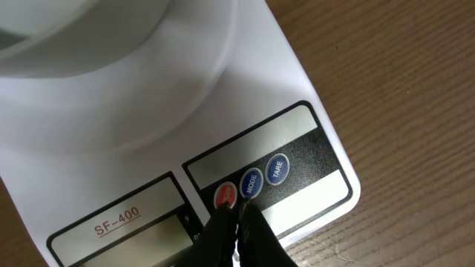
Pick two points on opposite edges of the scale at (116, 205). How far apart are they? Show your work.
Real size ≈ 15.0 cm
Opposite edges: (37, 248), (315, 91)
Size in the image = √((315 − 37)² + (248 − 91)²) = 319 px
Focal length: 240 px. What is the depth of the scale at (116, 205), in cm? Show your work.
Depth = focal length × real size / size in the image = 240 × 15.0 / 319 = 11.3 cm
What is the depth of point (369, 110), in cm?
13.7
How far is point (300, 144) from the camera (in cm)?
11.6
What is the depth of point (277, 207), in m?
0.12
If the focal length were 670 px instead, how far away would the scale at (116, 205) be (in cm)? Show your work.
Depth = focal length × real size / size in the image = 670 × 15.0 / 319 = 31.5 cm
